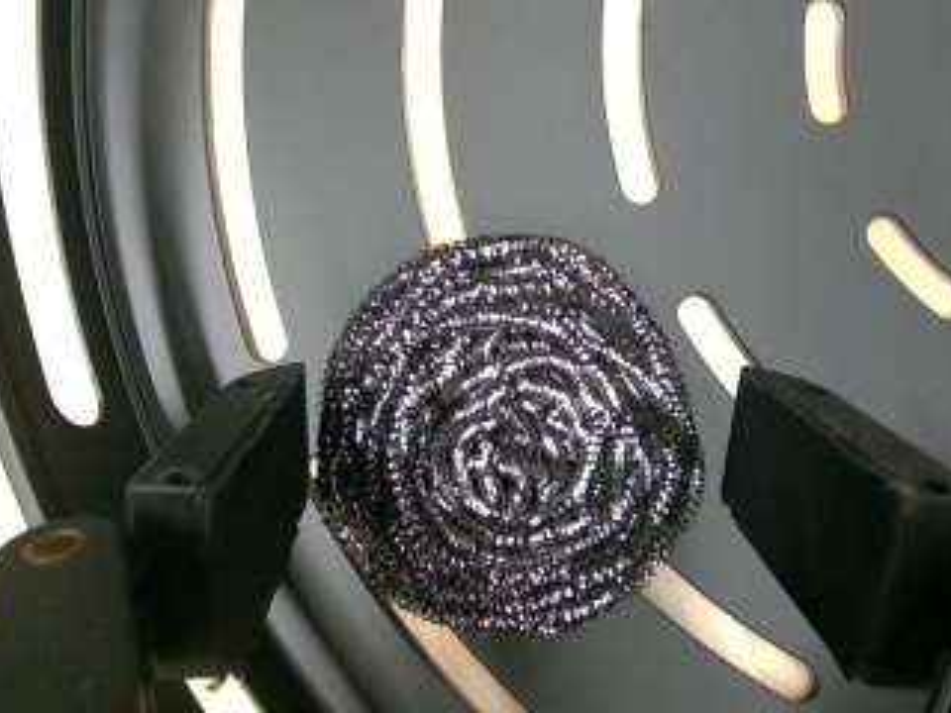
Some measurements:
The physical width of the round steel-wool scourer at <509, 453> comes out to 0.054 meters.
